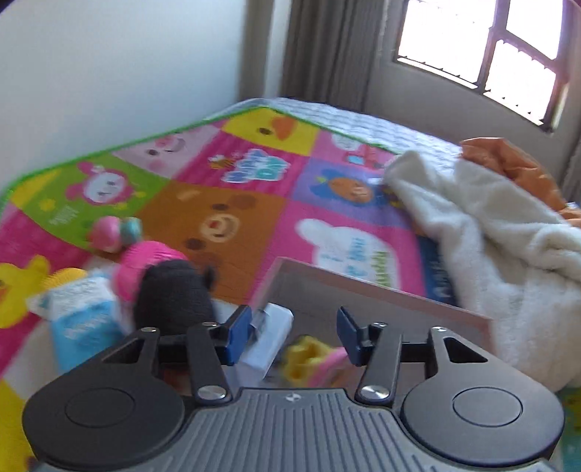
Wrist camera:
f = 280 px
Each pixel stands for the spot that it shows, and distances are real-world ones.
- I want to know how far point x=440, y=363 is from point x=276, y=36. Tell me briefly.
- Best guess: 129.1cm.
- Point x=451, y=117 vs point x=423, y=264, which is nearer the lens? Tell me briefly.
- Going with point x=423, y=264.
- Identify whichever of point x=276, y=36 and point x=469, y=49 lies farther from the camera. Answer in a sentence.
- Point x=469, y=49 is the farther one.
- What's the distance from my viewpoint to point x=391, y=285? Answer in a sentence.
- Its depth is about 30.1cm.
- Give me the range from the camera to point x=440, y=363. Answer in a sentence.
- That's 6.3cm.
